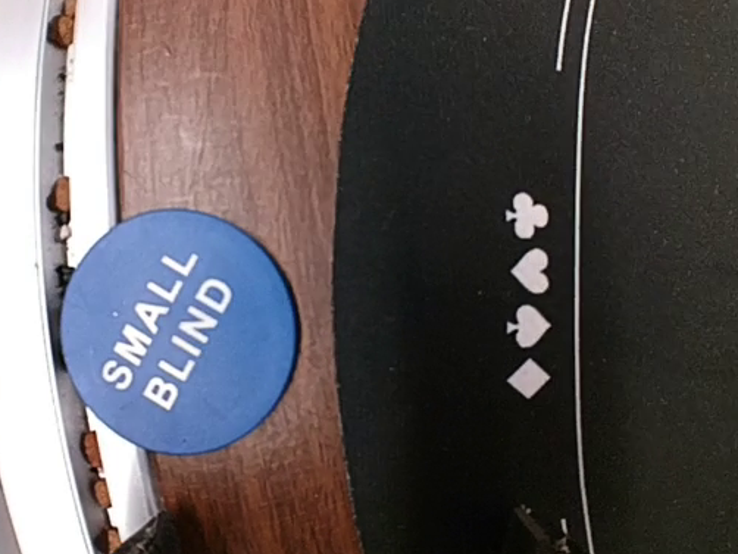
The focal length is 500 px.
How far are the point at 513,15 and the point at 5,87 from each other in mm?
122

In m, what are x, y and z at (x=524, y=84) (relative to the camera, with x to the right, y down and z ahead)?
(0.035, -0.042, 0.101)

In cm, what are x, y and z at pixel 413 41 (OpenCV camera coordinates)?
(1.0, -5.1, 9.9)

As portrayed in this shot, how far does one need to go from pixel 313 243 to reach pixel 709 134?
0.341 ft

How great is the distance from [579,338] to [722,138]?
0.069 meters

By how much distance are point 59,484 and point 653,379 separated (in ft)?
0.447

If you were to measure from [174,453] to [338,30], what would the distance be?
0.096 metres

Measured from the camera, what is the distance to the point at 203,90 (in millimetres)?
97

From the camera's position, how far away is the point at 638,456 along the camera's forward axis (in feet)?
0.327

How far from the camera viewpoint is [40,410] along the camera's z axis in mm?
90

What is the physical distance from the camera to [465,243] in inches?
3.87

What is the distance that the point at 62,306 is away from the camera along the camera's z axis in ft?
0.312

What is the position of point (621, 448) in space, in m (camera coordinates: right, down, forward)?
(0.058, 0.039, 0.099)

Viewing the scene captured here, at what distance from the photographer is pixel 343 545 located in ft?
0.313

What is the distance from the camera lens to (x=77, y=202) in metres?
0.093

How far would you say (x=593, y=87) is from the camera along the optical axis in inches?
4.03

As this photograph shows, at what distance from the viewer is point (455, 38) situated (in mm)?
100

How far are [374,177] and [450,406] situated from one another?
0.157ft
